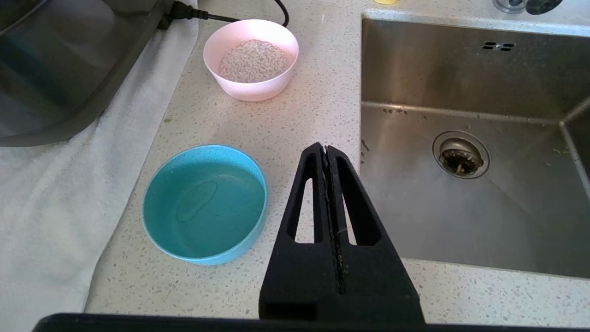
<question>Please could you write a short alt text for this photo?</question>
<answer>A black gripper reaches over a speckled counter with two bowls beside a metal sink.</answer>
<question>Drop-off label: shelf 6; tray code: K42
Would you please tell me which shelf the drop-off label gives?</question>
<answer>The drop-off label gives shelf 6.</answer>
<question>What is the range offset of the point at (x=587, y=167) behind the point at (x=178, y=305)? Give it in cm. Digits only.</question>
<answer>19.1</answer>
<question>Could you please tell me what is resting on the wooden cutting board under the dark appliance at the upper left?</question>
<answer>The dark appliance is actually resting on a pale cloth, not a wooden cutting board.</answer>
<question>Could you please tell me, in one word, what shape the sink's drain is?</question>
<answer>Round</answer>
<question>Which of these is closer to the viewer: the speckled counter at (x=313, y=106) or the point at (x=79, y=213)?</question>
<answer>point at (x=79, y=213)</answer>
